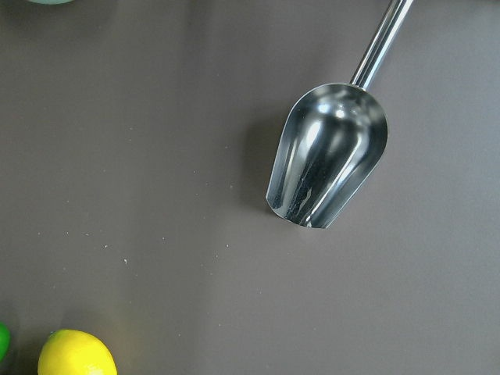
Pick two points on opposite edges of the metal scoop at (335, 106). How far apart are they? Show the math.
Physical size ≈ 8.2 cm
Opposite edges: (302, 96), (386, 122)
Size in pixels = √((386 − 302)² + (122 − 96)²) = 88 px
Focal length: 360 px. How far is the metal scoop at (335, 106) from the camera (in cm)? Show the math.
Depth = focal length × physical size / size in pixels = 360 × 8.2 / 88 = 33.5 cm
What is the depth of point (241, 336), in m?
0.392
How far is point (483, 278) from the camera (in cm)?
37.8
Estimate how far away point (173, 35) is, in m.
0.389
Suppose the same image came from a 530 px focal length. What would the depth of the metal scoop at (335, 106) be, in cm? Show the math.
Depth = focal length × physical size / size in pixels = 530 × 8.2 / 88 = 49.4 cm
